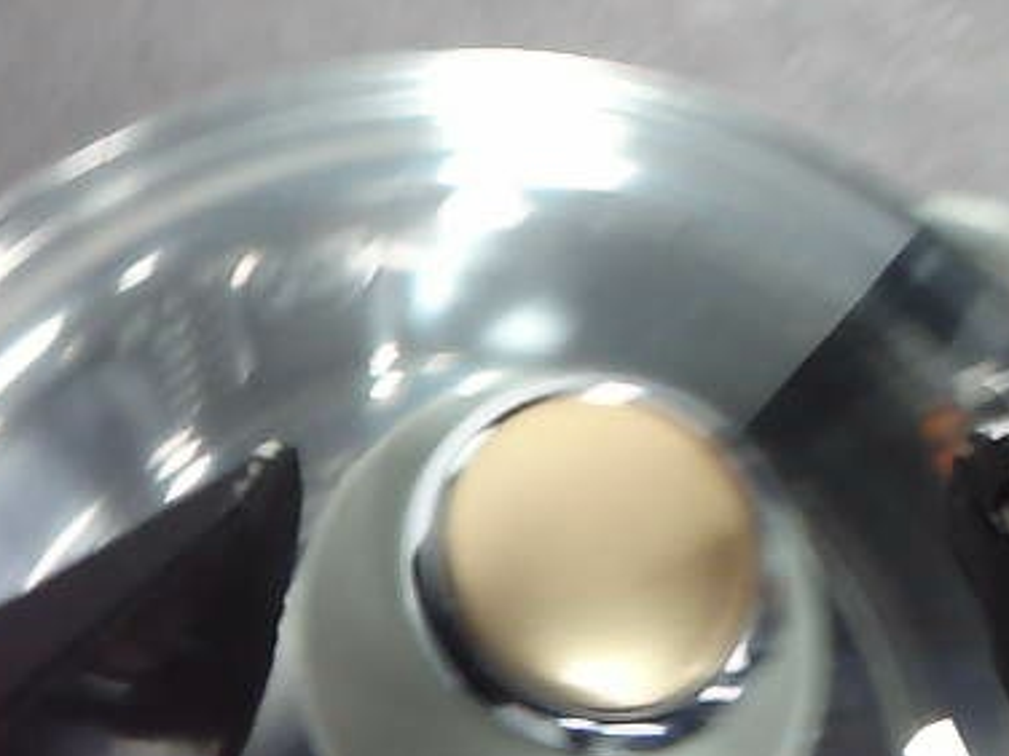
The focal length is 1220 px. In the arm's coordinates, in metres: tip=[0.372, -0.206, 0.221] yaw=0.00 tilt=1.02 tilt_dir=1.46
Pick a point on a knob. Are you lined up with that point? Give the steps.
Knob: at (589, 593)
Spot straight below the gripper: (606, 537)
Offset right in the image ~ -0.002 m
Offset up in the image ~ -0.007 m
Image right, in the arm's axes = (cos(yaw), sin(yaw)) = (cos(0.00), sin(0.00)) = (1.000, 0.000)
Image up, in the arm's axes = (-sin(yaw), cos(yaw)) = (0.000, 1.000)
Move = offset right * image right + offset up * image up = -0.002 * (1.000, 0.000) + (-0.007) * (0.000, 1.000) = (-0.002, -0.007) m
New position = tip + move = (0.372, -0.206) + (-0.002, -0.007) = (0.370, -0.213) m
Distance to move = sqrt((-0.002)**2 + (-0.007)**2) = 0.007 m
Lined up (within 0.02 m)? 0.007 < 0.02, so yes
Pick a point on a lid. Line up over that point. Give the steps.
Lid: at (291, 288)
Spot straight below the gripper: (606, 537)
Offset right in the image ~ -0.052 m
Offset up in the image ~ 0.076 m
Image right, in the arm's axes = (cos(yaw), sin(yaw)) = (cos(0.00), sin(0.00)) = (1.000, 0.000)
Image up, in the arm's axes = (-sin(yaw), cos(yaw)) = (0.000, 1.000)
Move = offset right * image right + offset up * image up = -0.052 * (1.000, 0.000) + 0.076 * (0.000, 1.000) = (-0.052, 0.076) m
New position = tip + move = (0.372, -0.206) + (-0.052, 0.076) = (0.320, -0.130) m
Distance to move = sqrt((-0.052)**2 + 0.076**2) = 0.092 m
Lined up before the move (within 0.02 m)? 0.092 >= 0.02, so no
